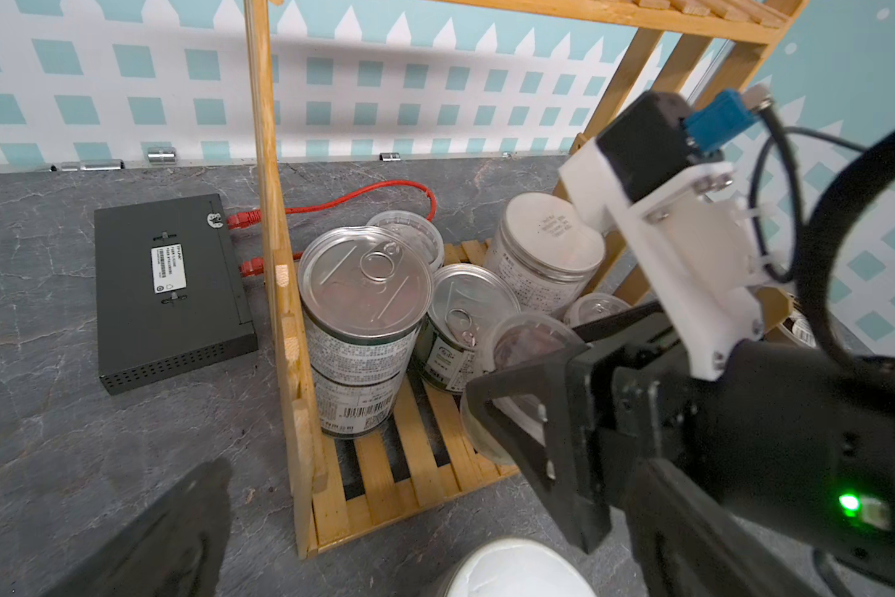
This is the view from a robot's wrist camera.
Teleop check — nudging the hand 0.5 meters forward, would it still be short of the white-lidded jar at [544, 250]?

no

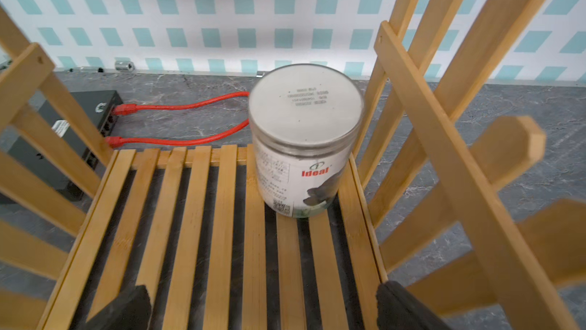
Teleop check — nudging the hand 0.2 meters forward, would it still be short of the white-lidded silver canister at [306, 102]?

no

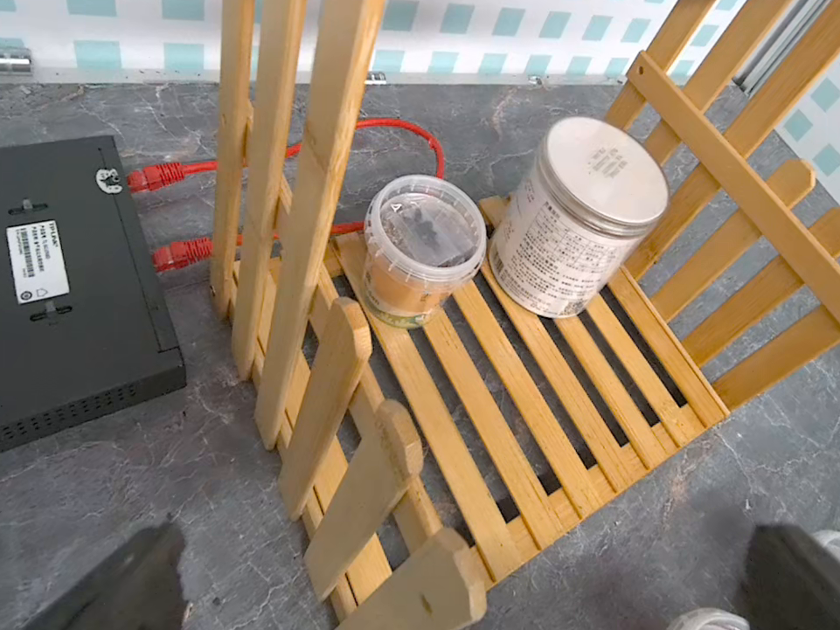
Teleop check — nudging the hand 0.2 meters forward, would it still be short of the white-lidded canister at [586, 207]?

yes

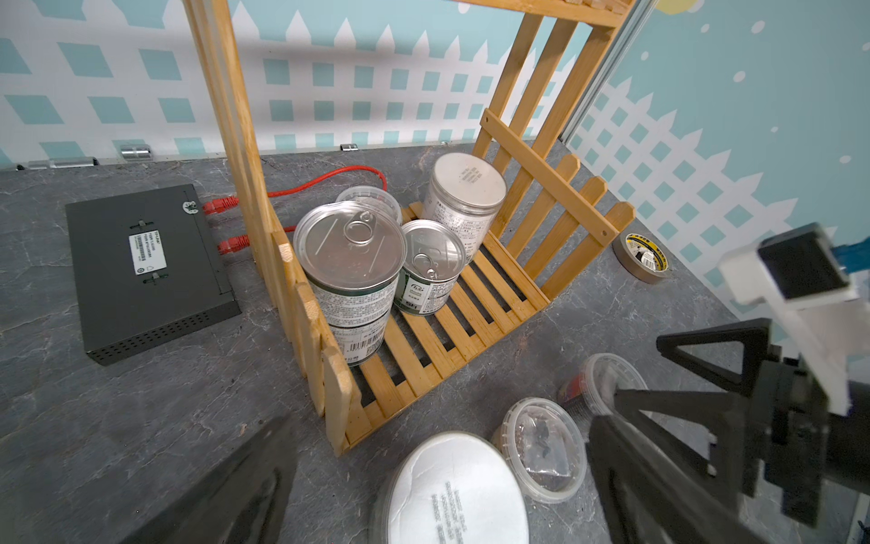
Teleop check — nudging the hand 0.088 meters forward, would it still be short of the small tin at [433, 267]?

yes

